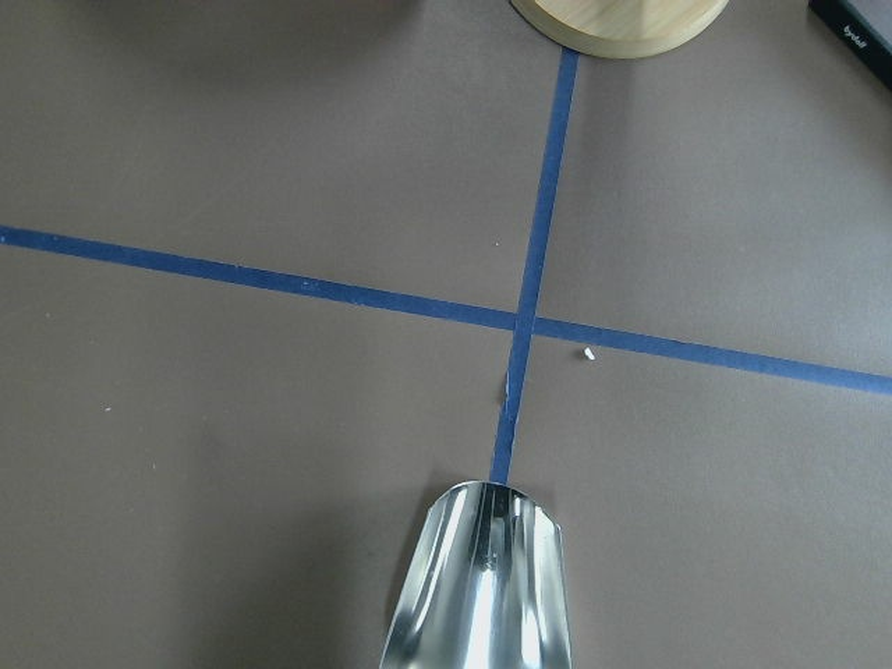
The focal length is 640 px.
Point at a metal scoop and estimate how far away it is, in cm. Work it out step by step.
Position in the image: (481, 605)
Opposite edges: (407, 575), (562, 575)
Span in the image = 562 - 407 = 155 px
Real span ≈ 8.2 cm
Depth = focal length · real span / span in the image = 640 · 8.2 / 155 = 33.9 cm
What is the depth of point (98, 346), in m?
0.347
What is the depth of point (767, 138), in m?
0.370
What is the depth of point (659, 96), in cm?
36.8
